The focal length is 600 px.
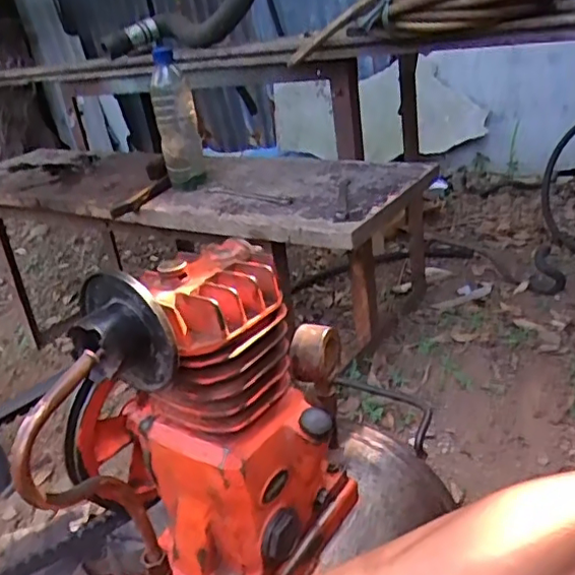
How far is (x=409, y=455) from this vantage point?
58.8 centimetres

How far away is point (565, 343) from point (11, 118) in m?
2.117

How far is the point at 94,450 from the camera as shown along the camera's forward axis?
19.04 inches

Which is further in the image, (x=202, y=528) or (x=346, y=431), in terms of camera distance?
(x=346, y=431)

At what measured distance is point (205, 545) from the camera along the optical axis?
1.402 ft

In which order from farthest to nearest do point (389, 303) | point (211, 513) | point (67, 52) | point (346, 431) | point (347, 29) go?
point (67, 52) > point (389, 303) > point (347, 29) > point (346, 431) > point (211, 513)

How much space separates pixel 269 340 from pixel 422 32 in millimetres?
530

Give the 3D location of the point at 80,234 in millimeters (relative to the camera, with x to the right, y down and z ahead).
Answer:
(-695, -179, 2030)

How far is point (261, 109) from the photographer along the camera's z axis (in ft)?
7.386

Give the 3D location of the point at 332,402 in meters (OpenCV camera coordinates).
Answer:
(0.042, 0.106, 0.555)

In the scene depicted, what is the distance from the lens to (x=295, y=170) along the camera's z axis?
1003mm

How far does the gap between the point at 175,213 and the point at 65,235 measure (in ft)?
4.226

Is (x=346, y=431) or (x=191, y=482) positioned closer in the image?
(x=191, y=482)

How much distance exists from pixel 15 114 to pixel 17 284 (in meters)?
1.266

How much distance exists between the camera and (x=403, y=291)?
1511 mm

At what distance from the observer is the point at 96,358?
1.083 ft

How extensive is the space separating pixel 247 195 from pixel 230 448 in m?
0.588

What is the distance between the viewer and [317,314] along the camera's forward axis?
59.09 inches

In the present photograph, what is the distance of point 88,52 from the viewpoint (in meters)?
2.452

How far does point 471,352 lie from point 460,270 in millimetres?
420

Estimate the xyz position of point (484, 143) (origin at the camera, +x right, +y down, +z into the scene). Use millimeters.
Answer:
(636, -465, 1953)

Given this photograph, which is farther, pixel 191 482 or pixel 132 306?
pixel 191 482

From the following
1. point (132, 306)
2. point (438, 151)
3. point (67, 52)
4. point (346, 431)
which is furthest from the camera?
point (67, 52)
